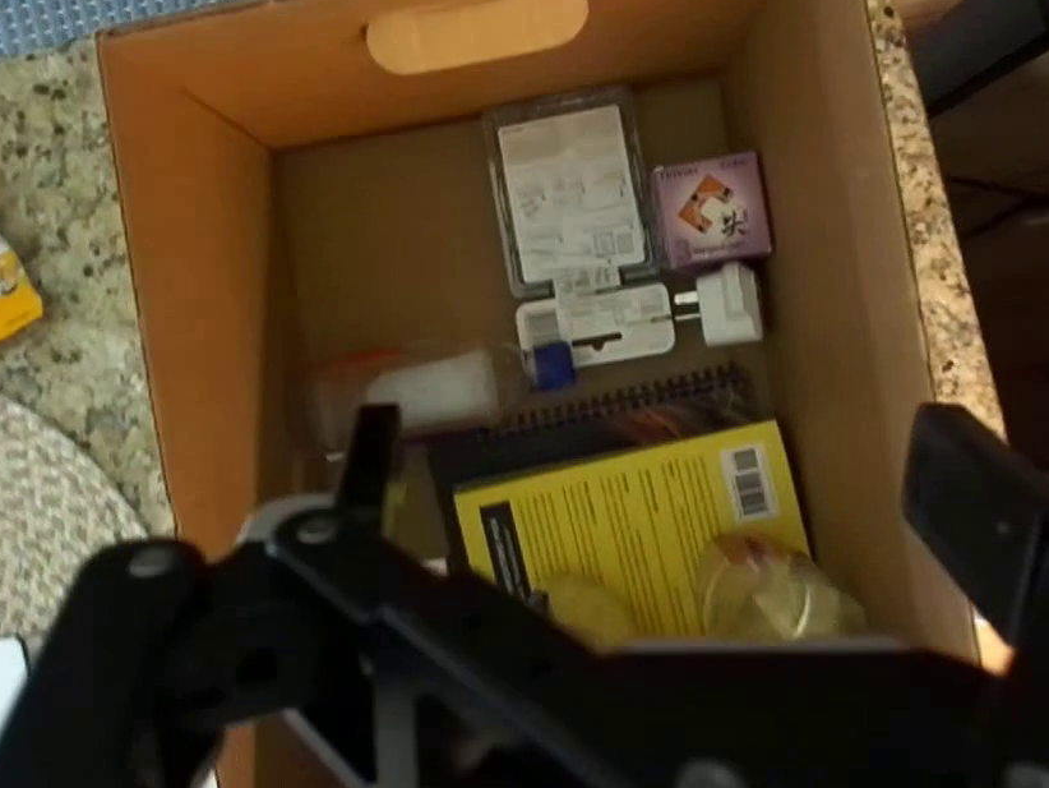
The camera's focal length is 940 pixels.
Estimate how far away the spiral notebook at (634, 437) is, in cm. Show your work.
Real span: about 21.8 cm
Edges: (437, 498), (752, 401)
Span in pixels = sqrt((752 - 437)^2 + (498 - 401)^2) = 330 px
Depth = focal length * real span / span in pixels = 940 * 21.8 / 330 = 62.1 cm
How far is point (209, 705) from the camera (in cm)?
11.2
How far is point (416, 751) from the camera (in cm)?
9.9
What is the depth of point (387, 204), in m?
0.638
